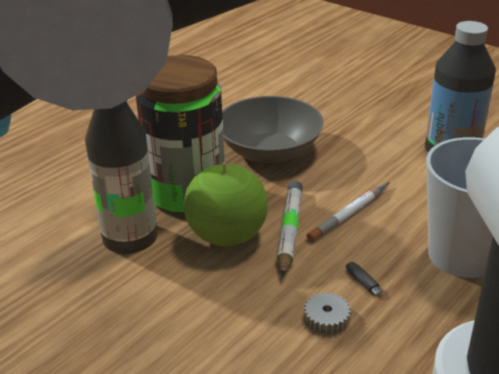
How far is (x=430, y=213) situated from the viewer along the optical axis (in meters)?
0.631

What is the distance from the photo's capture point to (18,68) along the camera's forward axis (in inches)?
12.52

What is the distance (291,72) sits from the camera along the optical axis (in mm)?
977

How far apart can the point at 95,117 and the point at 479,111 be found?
0.393 m

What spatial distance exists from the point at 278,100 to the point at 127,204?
0.267m

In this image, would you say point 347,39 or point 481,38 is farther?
point 347,39

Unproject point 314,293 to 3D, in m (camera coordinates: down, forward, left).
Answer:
(0.091, 0.631, -0.056)

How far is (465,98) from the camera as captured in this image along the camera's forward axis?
0.746 metres

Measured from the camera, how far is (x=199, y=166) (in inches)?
27.33

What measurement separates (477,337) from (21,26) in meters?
0.351

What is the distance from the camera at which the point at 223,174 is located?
0.656 metres

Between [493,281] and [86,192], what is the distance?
44.2 cm

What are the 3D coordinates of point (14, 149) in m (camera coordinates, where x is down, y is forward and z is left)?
(-0.042, 0.831, 0.265)

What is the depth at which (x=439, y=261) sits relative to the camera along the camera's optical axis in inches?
25.52

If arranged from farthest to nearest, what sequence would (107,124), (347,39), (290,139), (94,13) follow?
(347,39) > (290,139) > (107,124) > (94,13)

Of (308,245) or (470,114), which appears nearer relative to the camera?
(308,245)

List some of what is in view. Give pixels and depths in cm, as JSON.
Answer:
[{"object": "bottle", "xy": [122, 179], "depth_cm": 63.2}, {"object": "bowl", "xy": [270, 128], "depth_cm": 84.4}]

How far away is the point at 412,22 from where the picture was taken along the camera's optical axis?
112.73 inches
